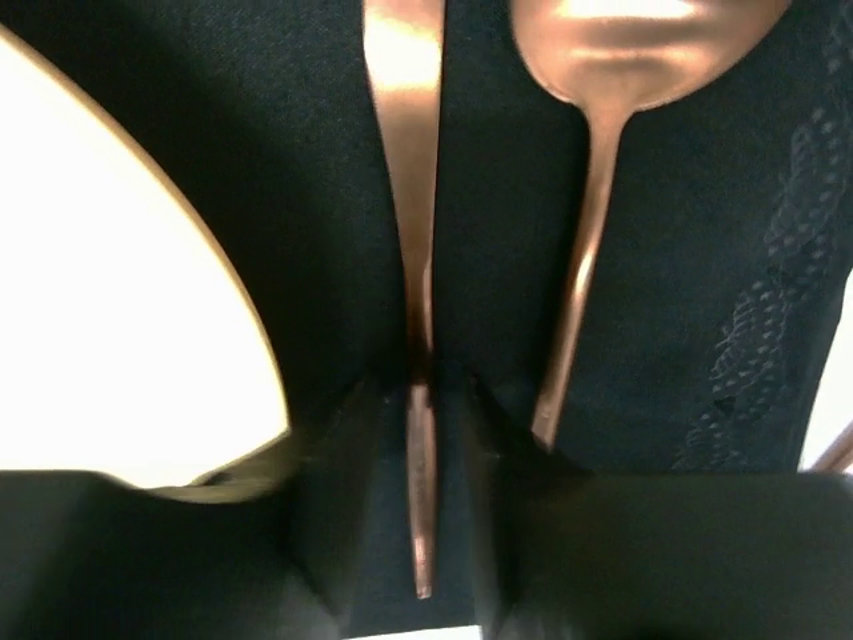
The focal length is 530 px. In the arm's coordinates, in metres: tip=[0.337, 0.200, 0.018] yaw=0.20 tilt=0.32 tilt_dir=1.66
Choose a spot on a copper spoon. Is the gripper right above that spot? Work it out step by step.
Copper spoon: at (617, 59)
Going straight down, the gripper lands at: (417, 383)
Gap right in the picture ≈ 0.038 m
Gap up in the picture ≈ 0.084 m
Picture right, in the arm's axes = (cos(yaw), sin(yaw)) = (cos(0.20), sin(0.20)) = (0.980, 0.199)
Picture up, in the arm's axes = (-sin(yaw), cos(yaw)) = (-0.199, 0.980)
Move = gap right * picture right + gap up * picture up = 0.038 * (0.980, 0.199) + 0.084 * (-0.199, 0.980) = (0.021, 0.090) m
New position = tip + move = (0.337, 0.200) + (0.021, 0.090) = (0.358, 0.290) m
Length of the move = sqrt(0.021^2 + 0.090^2) = 0.092 m
Lined up (within 0.02 m)? 0.092 >= 0.02, so no
